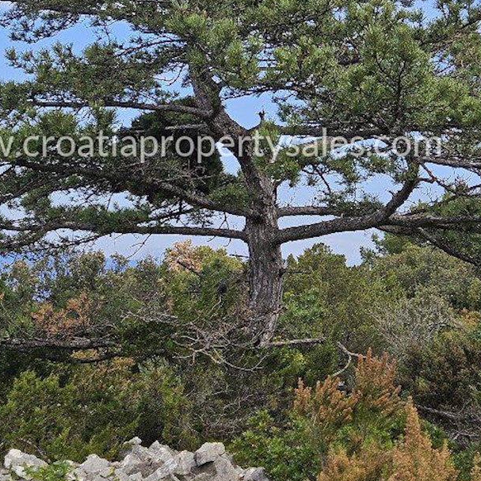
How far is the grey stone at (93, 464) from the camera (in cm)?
580.9
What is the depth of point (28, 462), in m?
5.469
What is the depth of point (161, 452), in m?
6.281
